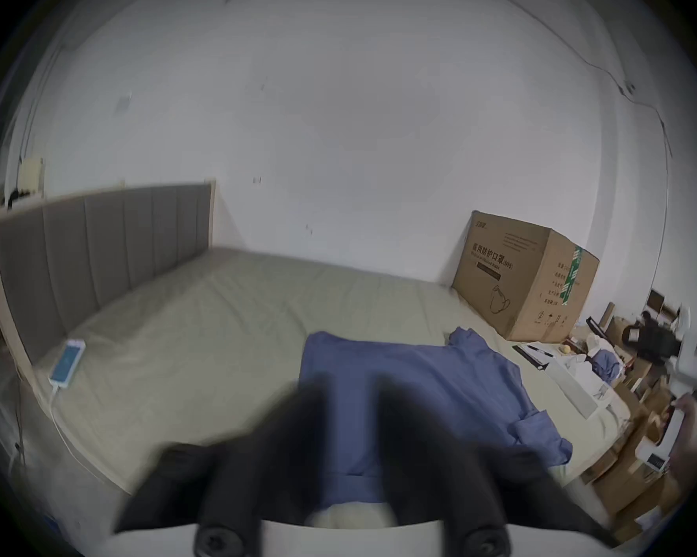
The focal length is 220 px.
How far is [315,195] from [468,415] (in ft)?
3.745

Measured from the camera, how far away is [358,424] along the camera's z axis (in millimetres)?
355

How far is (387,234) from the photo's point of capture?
4.000 ft

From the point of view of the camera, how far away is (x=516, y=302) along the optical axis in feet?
2.508

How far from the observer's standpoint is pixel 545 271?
2.169ft

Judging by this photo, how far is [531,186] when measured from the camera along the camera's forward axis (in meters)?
1.104

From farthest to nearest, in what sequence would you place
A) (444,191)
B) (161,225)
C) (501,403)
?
1. (444,191)
2. (161,225)
3. (501,403)

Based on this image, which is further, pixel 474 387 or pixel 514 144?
pixel 514 144

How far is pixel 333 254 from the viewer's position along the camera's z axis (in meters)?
1.248

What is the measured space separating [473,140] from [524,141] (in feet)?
1.487

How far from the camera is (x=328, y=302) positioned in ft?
2.650

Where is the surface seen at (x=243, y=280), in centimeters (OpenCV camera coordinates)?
(-41.9, 0.6, 83.1)

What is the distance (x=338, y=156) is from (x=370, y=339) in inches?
36.61

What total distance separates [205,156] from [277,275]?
87.1 centimetres

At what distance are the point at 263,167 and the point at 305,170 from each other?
236mm

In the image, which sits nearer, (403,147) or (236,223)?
(403,147)

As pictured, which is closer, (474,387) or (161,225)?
(474,387)

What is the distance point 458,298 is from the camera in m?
1.127

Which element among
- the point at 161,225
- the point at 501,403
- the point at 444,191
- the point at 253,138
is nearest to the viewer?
the point at 501,403

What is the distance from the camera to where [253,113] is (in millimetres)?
934

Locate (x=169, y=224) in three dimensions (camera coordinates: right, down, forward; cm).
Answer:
(-75.7, -22.8, 72.8)

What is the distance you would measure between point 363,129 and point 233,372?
1.198 metres

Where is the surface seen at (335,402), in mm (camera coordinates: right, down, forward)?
(-27, 247, 399)
